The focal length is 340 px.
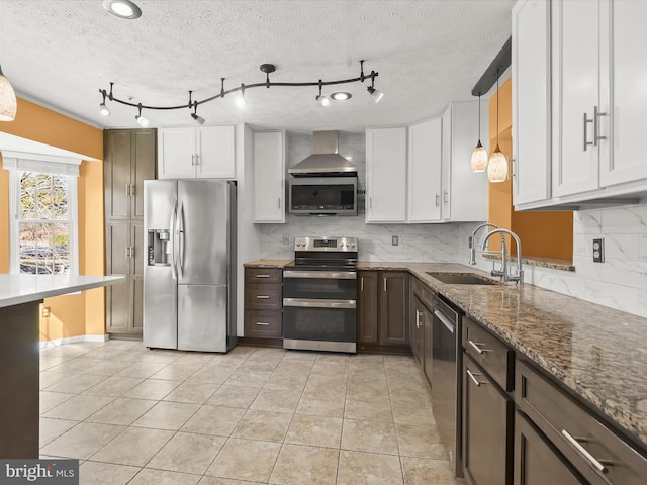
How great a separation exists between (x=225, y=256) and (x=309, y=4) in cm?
248

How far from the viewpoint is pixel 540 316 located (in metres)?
1.35

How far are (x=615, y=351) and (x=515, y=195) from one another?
1.03 meters

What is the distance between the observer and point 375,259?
13.8 ft

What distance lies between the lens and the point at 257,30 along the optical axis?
6.74ft

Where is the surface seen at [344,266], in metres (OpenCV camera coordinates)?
(0.23, 0.26, 3.68)

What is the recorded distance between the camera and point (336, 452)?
197cm

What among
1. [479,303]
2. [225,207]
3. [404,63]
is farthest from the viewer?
[225,207]

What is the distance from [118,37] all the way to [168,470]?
2.58m

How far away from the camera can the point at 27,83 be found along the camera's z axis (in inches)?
110

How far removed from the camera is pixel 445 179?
3367mm

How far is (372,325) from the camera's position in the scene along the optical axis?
358cm

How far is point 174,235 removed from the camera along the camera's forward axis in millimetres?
3613

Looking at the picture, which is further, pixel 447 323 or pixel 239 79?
pixel 239 79

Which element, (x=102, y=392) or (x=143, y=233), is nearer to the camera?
(x=102, y=392)

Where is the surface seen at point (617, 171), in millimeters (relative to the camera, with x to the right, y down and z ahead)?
(923, -224, 1060)

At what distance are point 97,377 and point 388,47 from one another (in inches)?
141

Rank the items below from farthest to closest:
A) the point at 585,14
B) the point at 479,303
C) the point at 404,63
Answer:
the point at 404,63 > the point at 479,303 > the point at 585,14

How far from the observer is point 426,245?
4.12m

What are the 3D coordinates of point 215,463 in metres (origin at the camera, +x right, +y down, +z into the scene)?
(-0.60, 1.22, 1.87)

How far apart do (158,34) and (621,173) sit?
2466 mm

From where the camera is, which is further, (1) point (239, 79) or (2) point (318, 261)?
(2) point (318, 261)

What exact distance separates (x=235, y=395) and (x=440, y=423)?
5.06ft
